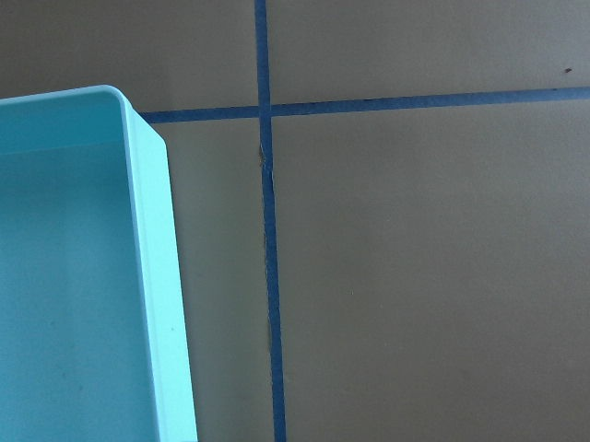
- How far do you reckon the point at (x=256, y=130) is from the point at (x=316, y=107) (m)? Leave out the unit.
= 0.055
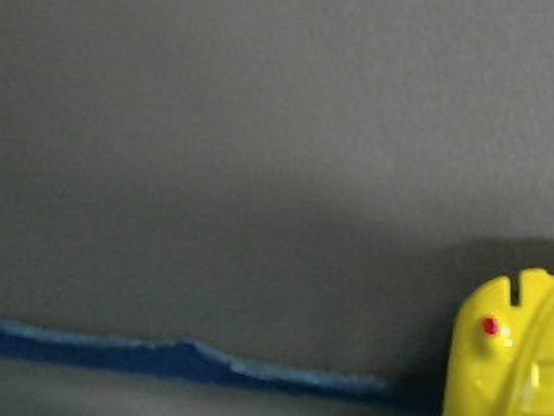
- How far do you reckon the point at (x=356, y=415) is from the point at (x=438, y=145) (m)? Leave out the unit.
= 0.056
